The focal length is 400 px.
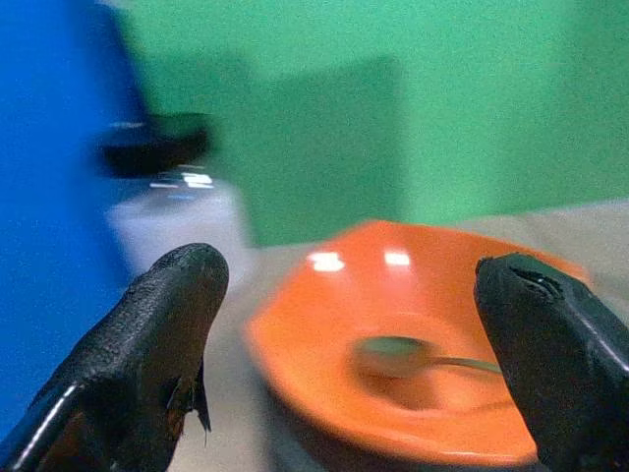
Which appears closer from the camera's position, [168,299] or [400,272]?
[168,299]

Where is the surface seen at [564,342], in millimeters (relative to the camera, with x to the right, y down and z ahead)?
(41, 18, 66)

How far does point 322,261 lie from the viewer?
0.289 meters

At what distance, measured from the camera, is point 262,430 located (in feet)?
0.776

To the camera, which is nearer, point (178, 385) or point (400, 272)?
point (178, 385)

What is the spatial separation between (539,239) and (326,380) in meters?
0.255

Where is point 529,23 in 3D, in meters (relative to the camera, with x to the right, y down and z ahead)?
(0.175, -0.176, 0.332)

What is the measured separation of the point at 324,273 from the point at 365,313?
40 millimetres

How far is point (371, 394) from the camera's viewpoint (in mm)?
234

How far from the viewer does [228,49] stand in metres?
0.340

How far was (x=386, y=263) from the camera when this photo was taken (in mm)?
299

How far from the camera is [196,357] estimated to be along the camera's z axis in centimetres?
8.4

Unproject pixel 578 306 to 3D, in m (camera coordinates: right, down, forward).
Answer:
(0.044, 0.012, 0.068)

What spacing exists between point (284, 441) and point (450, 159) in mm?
290

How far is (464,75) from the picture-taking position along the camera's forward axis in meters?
0.352

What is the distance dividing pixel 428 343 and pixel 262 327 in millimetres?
110

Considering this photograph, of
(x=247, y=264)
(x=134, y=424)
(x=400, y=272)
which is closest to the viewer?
(x=134, y=424)

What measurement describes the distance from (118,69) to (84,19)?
0.043 m

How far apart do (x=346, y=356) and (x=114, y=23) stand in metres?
0.329

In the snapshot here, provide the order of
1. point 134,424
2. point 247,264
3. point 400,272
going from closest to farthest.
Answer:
point 134,424 < point 400,272 < point 247,264

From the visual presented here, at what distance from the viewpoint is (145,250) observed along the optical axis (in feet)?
1.053

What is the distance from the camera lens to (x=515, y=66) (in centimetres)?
34.8

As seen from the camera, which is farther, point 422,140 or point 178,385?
point 422,140
